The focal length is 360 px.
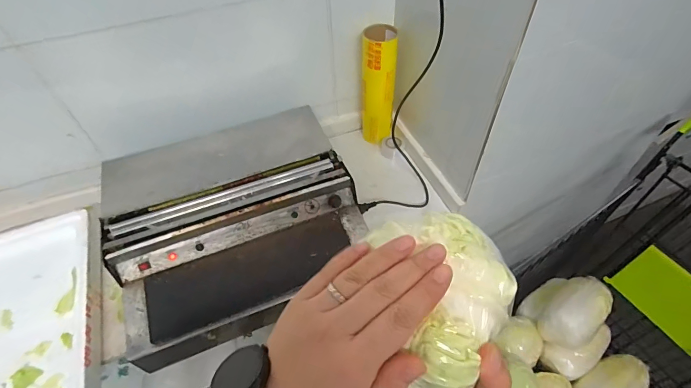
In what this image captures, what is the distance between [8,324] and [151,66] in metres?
0.608

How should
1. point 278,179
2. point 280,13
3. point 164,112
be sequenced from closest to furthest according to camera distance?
point 278,179 < point 280,13 < point 164,112

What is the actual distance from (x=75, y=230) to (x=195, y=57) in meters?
0.486

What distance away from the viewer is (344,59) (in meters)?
0.936

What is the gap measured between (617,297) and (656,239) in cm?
19.3

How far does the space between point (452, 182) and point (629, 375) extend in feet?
2.159

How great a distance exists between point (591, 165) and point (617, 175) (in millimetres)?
195

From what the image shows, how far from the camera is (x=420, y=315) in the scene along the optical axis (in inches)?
9.03

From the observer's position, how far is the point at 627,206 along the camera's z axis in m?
0.928

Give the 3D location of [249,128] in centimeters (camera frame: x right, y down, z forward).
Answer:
(-22.8, -15.6, 85.2)

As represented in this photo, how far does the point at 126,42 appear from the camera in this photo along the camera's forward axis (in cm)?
75.8

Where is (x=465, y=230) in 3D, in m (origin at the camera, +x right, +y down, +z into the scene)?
(0.095, 0.029, 0.283)

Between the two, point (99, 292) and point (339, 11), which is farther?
point (339, 11)

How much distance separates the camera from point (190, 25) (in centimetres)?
79.8

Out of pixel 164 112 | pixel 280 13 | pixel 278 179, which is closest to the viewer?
pixel 278 179

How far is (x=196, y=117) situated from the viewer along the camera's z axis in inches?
38.71

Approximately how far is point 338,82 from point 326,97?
54mm

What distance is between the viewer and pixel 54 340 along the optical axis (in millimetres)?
710

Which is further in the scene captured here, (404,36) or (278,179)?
(404,36)

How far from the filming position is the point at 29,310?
73.4 cm

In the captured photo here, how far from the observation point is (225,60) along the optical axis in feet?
2.955

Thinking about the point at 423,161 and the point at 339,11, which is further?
the point at 423,161

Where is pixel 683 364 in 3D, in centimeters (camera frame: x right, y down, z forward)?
(83.4, 42.2, 88.8)
